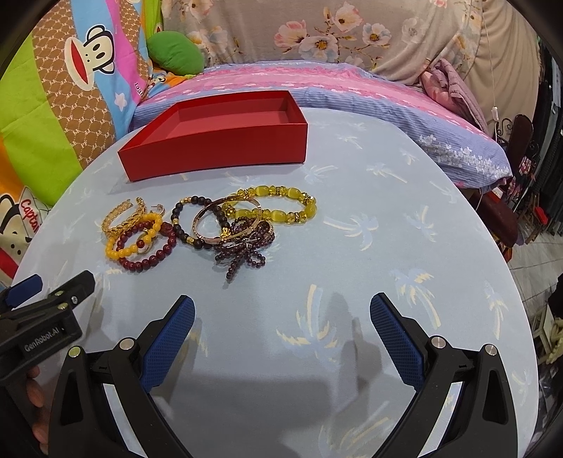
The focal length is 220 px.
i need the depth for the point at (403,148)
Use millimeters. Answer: About 305 mm
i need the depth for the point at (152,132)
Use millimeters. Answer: About 281 mm
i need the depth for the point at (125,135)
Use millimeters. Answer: About 402 mm
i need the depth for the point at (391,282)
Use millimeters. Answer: About 146 mm
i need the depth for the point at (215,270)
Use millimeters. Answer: About 155 mm
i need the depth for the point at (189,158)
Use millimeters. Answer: About 231 mm
